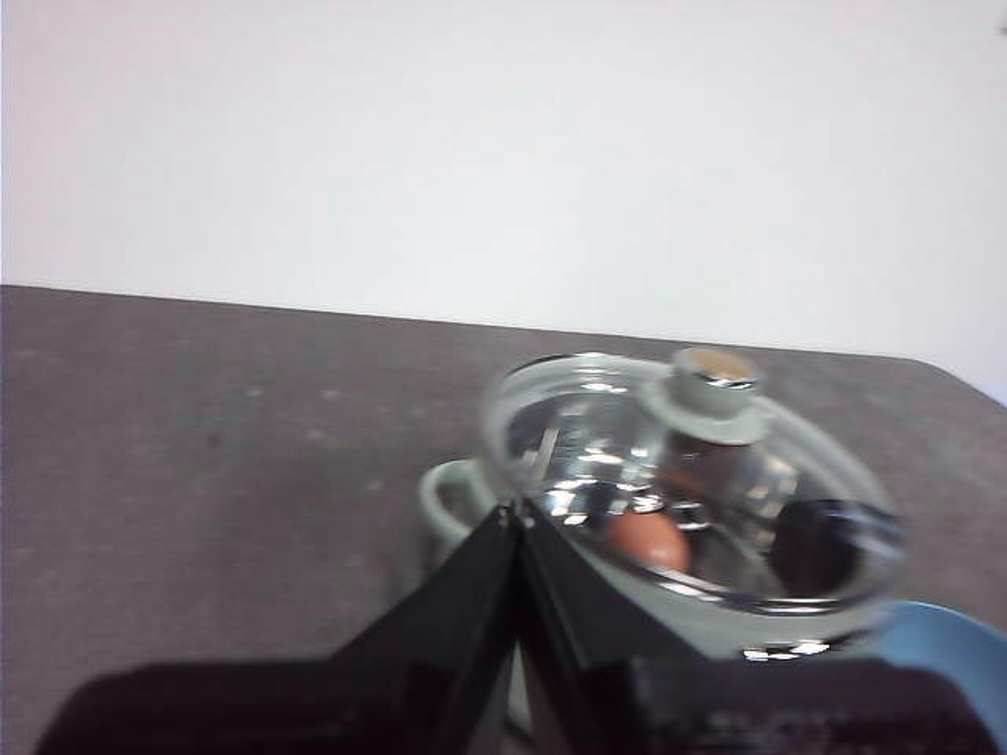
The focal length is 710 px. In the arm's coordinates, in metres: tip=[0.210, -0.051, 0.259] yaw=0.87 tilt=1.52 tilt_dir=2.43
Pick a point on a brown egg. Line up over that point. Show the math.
Brown egg: at (649, 543)
Spot straight below the gripper: below the image
Offset right in the image ≈ 0.111 m
Offset up in the image ≈ 0.238 m
Image right, in the arm's axes = (cos(yaw), sin(yaw)) = (cos(0.87), sin(0.87)) = (0.645, 0.764)
Image up, in the arm's axes = (-sin(yaw), cos(yaw)) = (-0.764, 0.645)
Move = offset right · image right + offset up · image up = 0.111 · (0.645, 0.764) + 0.238 · (-0.764, 0.645) = (-0.110, 0.238) m
New position = tip + move = (0.210, -0.051) + (-0.110, 0.238) = (0.100, 0.187) m
Distance to move = √((-0.110)² + 0.238²) = 0.262 m
Lined up already (within 0.02 m)? 0.262 ≥ 0.02, so no
